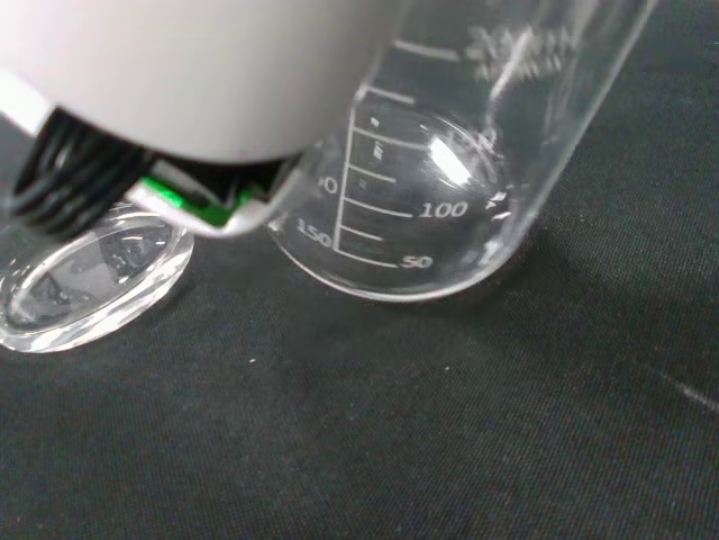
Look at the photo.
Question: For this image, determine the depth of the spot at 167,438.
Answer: 14.4 cm

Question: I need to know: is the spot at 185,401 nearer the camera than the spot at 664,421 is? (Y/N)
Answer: N

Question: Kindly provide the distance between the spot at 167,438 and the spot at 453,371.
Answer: 6.1 cm

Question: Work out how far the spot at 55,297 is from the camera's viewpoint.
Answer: 19.6 cm

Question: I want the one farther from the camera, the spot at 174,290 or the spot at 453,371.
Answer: the spot at 174,290

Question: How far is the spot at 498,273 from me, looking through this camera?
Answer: 15.2 cm

